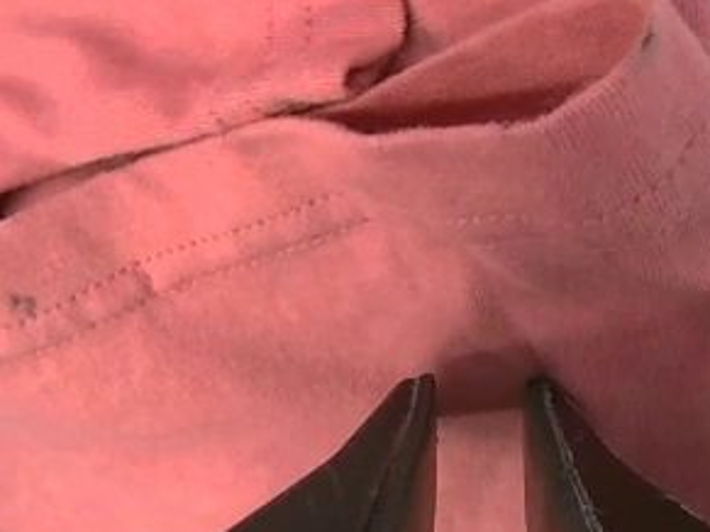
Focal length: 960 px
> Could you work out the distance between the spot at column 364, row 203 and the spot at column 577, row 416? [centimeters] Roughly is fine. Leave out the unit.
4
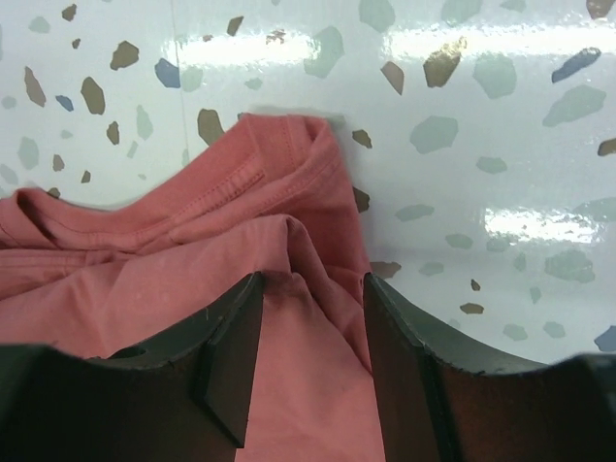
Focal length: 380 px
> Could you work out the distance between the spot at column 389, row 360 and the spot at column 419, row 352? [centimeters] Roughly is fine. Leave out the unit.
3
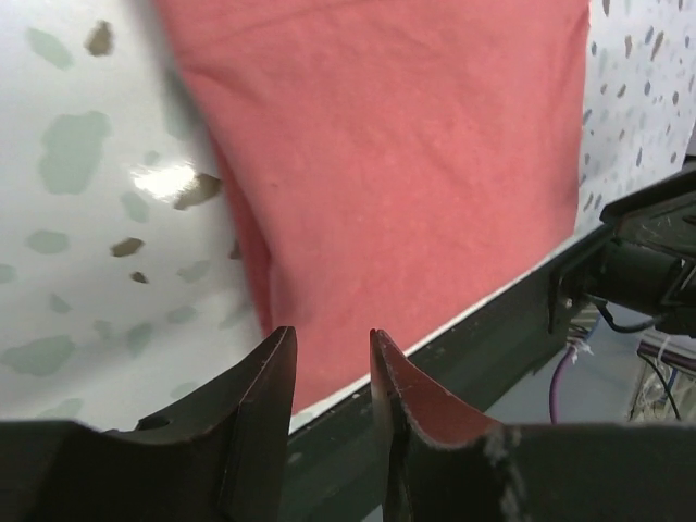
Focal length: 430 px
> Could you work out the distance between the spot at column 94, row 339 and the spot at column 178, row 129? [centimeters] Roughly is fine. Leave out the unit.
8
